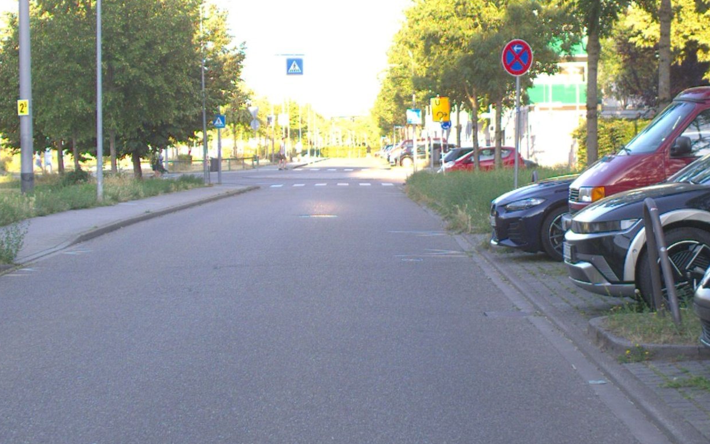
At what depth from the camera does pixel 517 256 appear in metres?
24.8

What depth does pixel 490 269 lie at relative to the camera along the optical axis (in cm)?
2307

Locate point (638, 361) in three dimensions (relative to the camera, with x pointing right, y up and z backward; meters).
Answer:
(1.87, -0.91, -13.12)

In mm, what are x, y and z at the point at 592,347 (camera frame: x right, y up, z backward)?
(1738, -913, -14537)

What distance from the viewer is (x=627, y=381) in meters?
12.6

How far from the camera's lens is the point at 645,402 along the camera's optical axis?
460 inches

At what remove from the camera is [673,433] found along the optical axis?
34.4 feet

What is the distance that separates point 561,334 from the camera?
15.5 m

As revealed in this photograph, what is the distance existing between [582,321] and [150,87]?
152ft

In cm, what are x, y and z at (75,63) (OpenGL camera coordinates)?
(-862, 487, -6097)

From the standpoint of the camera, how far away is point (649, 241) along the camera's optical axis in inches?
614

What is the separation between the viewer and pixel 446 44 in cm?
7088

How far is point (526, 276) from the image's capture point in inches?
855

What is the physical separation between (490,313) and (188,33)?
4375 centimetres
